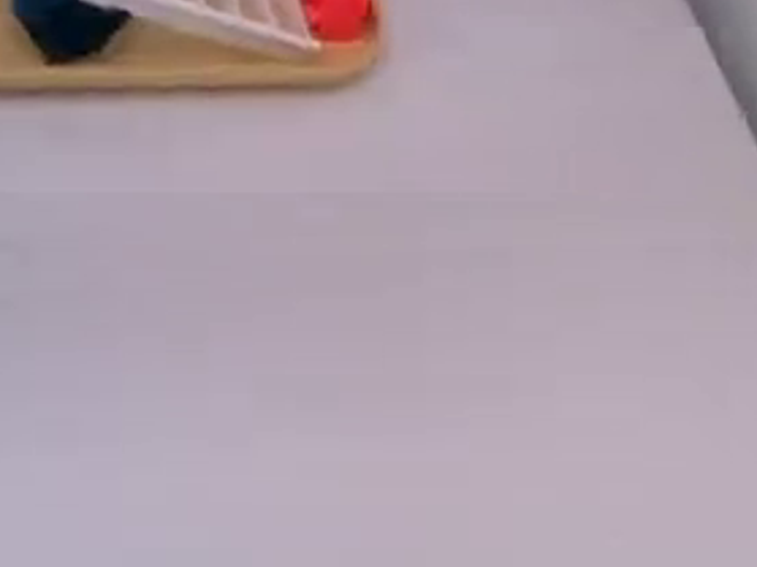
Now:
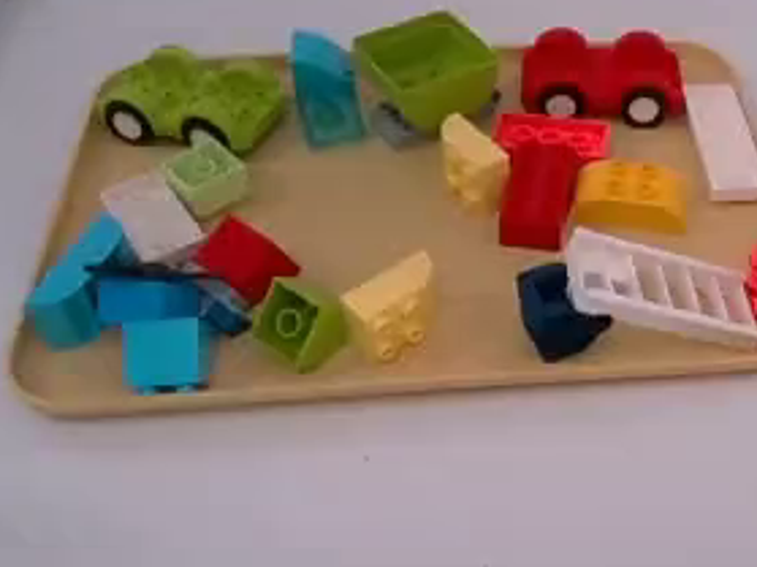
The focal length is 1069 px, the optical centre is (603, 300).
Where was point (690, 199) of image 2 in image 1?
out of view
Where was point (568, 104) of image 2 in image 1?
out of view
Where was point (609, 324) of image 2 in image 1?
[125, 22]
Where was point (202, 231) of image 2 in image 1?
out of view
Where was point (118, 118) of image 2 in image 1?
out of view
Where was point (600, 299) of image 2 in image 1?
out of view
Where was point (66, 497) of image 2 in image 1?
out of view
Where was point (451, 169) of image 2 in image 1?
out of view
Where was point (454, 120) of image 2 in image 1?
out of view
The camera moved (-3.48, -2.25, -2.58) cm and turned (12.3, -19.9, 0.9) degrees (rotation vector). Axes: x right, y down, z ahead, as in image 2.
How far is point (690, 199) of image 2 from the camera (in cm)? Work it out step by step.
In image 1: out of view, so can't triangulate
Depth by eye ≈ 59.0 cm
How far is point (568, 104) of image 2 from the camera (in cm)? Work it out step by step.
In image 1: out of view, so can't triangulate
Depth by eye ≈ 62.0 cm
